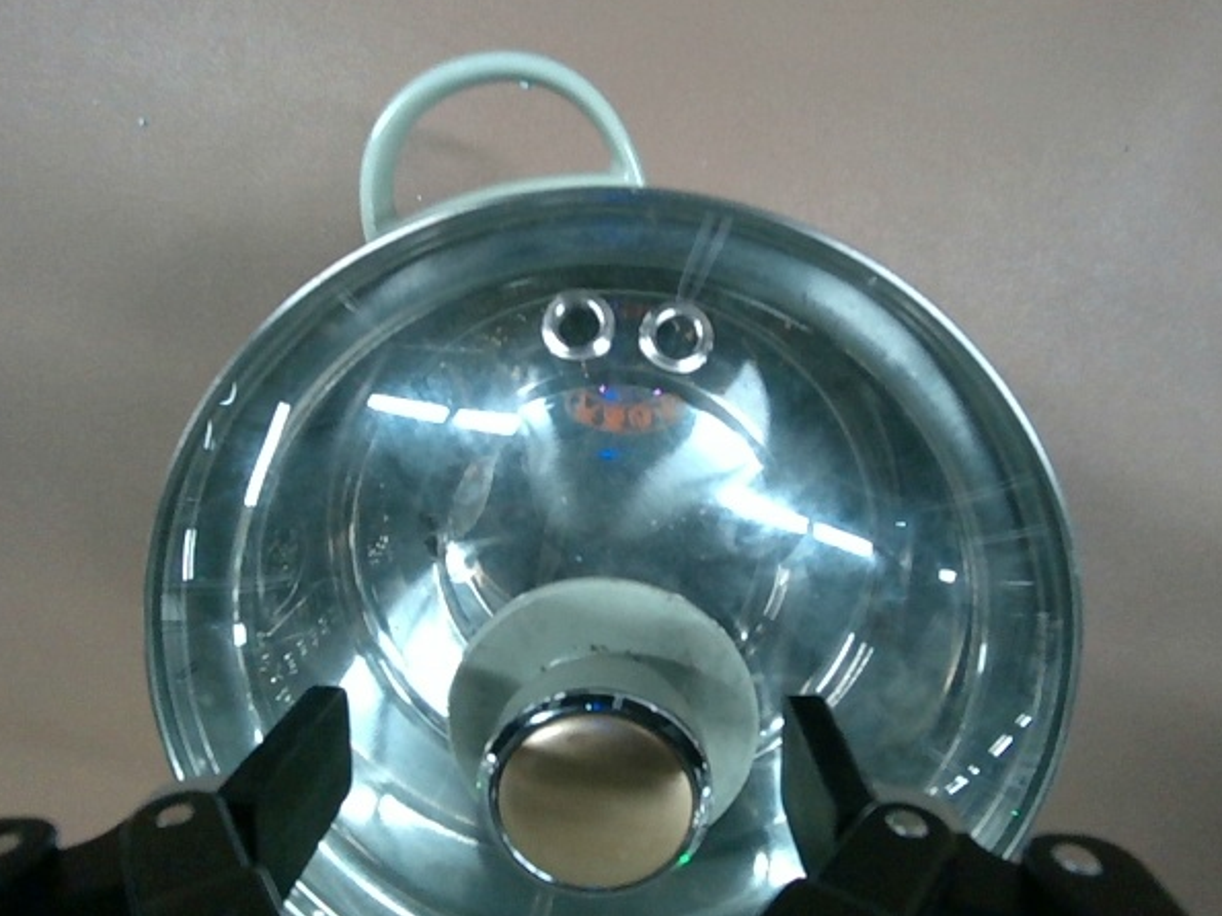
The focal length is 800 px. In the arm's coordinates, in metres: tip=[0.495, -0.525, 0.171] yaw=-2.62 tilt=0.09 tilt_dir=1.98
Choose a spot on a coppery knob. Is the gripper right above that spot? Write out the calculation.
Coppery knob: at (594, 802)
Going straight down, the gripper lands at: (566, 741)
Offset right in the image ~ 0.007 m
Offset up in the image ~ -0.003 m
Image right, in the arm's axes = (cos(yaw), sin(yaw)) = (cos(-2.62), sin(-2.62)) = (-0.867, -0.498)
Image up, in the arm's axes = (-sin(yaw), cos(yaw)) = (0.498, -0.867)
Move = offset right * image right + offset up * image up = 0.007 * (-0.867, -0.498) + (-0.003) * (0.498, -0.867) = (-0.008, -0.001) m
Goal = tip + move = (0.495, -0.525) + (-0.008, -0.001) = (0.487, -0.526) m
Length of the move = sqrt((-0.008)**2 + (-0.001)**2) = 0.008 m
Lined up (within 0.02 m)? 0.008 < 0.02, so yes
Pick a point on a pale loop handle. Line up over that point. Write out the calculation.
Pale loop handle: at (498, 113)
Going straight down, the gripper lands at: (566, 741)
Offset right in the image ~ -0.033 m
Offset up in the image ~ 0.160 m
Image right, in the arm's axes = (cos(yaw), sin(yaw)) = (cos(-2.62), sin(-2.62)) = (-0.867, -0.498)
Image up, in the arm's axes = (-sin(yaw), cos(yaw)) = (0.498, -0.867)
Move = offset right * image right + offset up * image up = -0.033 * (-0.867, -0.498) + 0.160 * (0.498, -0.867) = (0.108, -0.122) m
Goal = tip + move = (0.495, -0.525) + (0.108, -0.122) = (0.603, -0.647) m
Length of the move = sqrt(0.108**2 + (-0.122)**2) = 0.163 m
Lined up before moving (within 0.02 m)? 0.163 >= 0.02, so no
